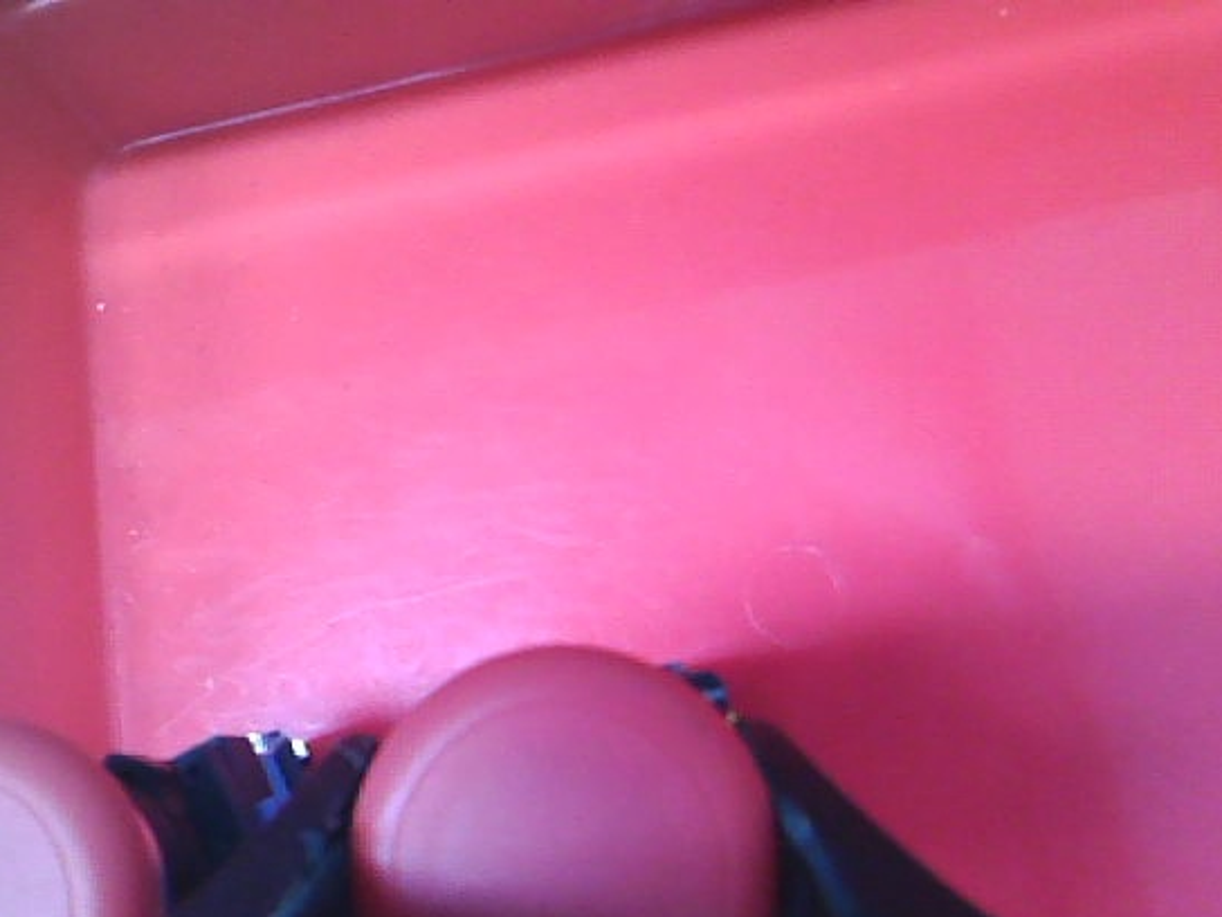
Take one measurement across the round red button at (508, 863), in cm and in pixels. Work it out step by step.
Real size ≈ 3.4 cm
Edges: (356, 863), (780, 863)
Size in pixels = 780 - 356 = 424 px
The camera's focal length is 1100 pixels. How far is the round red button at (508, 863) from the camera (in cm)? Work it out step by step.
Depth = focal length · real size / size in pixels = 1100 · 3.4 / 424 = 8.8 cm
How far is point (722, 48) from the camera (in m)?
0.200
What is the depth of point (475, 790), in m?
0.087
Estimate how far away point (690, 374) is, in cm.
18.6
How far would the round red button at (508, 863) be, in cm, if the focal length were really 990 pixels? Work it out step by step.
Depth = focal length · real size / size in pixels = 990 · 3.4 / 424 = 7.9 cm
